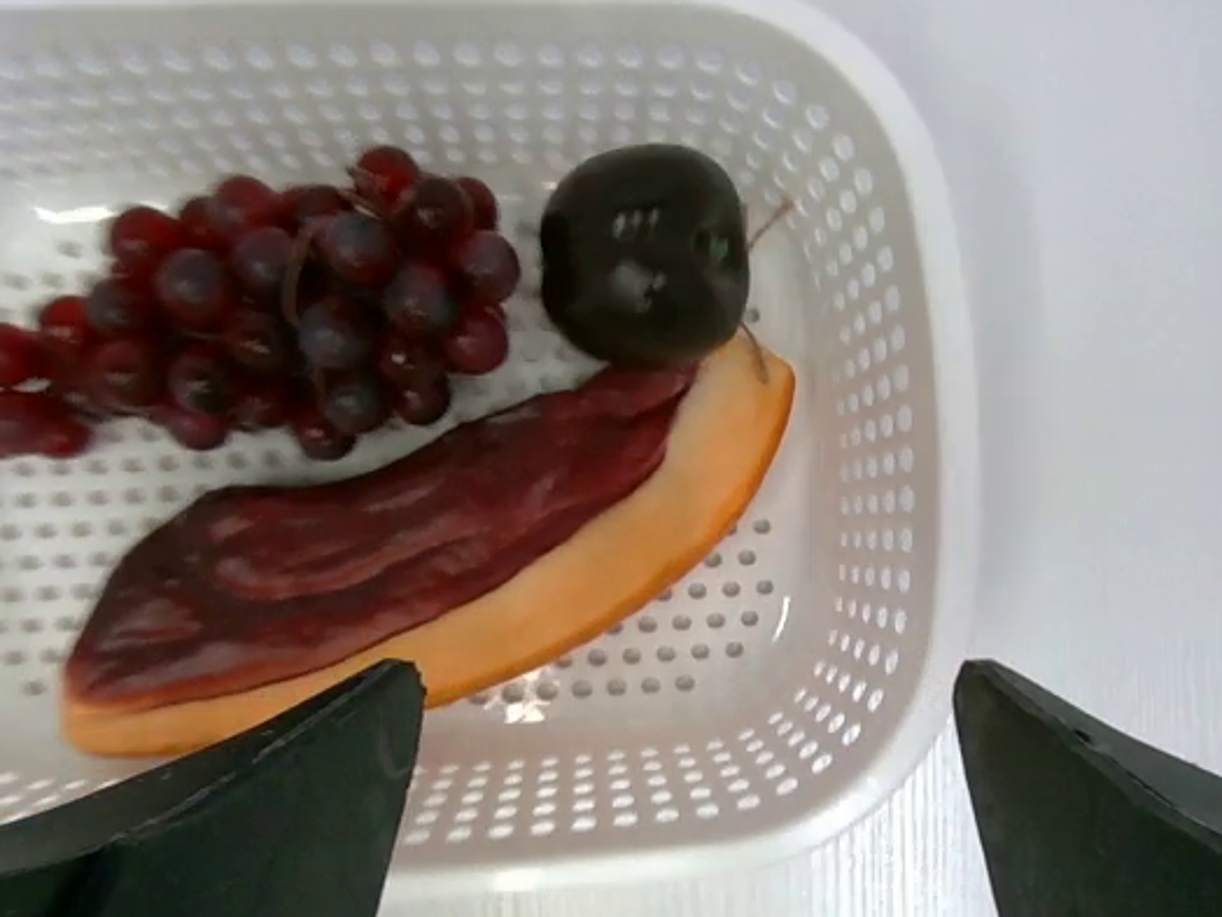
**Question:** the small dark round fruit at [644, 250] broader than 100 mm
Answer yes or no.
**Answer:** no

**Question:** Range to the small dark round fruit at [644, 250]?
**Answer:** 263 mm

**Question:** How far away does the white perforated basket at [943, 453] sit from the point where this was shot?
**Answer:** 242 mm

